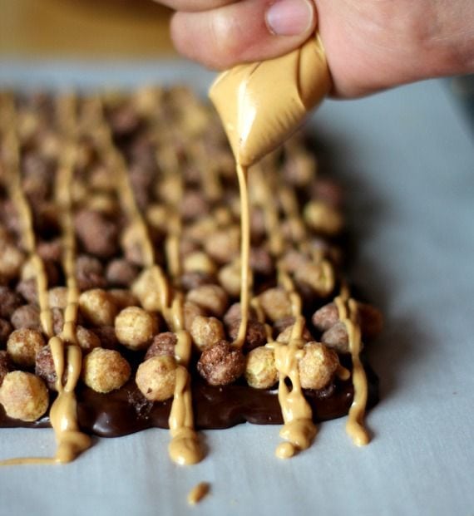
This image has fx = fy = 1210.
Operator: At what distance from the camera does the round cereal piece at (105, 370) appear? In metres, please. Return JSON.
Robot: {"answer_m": 0.304}
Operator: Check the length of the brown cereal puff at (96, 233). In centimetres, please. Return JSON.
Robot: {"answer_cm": 1.6}
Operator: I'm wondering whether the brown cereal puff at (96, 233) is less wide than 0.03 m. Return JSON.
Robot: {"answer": true}
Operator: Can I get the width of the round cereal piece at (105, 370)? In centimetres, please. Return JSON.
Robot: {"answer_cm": 1.2}
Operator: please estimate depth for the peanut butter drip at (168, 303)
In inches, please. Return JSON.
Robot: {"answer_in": 13.1}
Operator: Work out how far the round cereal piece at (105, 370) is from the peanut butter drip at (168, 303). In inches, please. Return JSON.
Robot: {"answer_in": 1.4}
